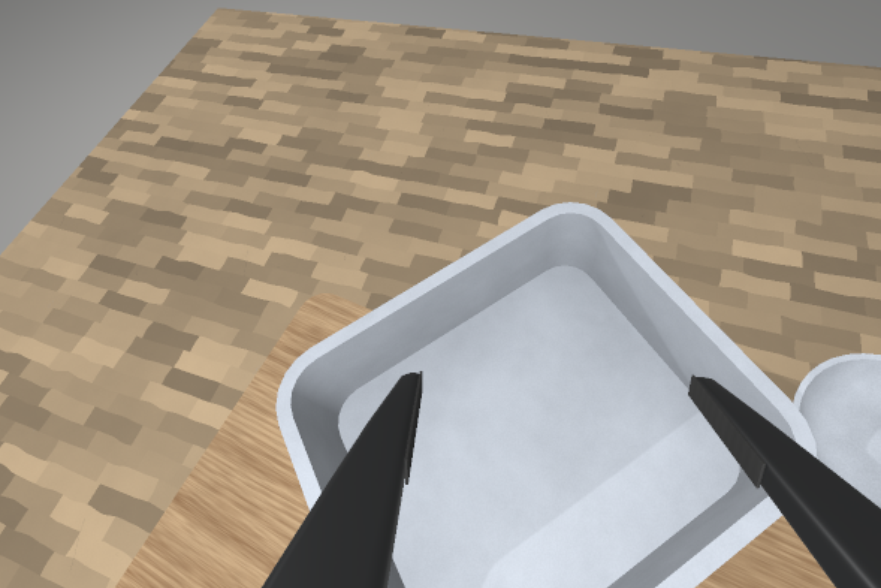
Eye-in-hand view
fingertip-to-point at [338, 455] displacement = Left by 91 millimetres, down by 111 millimetres, forward by 98 millimetres.
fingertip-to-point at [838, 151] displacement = Right by 237 millimetres, up by 31 millimetres, forward by 228 millimetres.
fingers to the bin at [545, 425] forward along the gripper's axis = 111 millimetres.
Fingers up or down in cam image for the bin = Down.
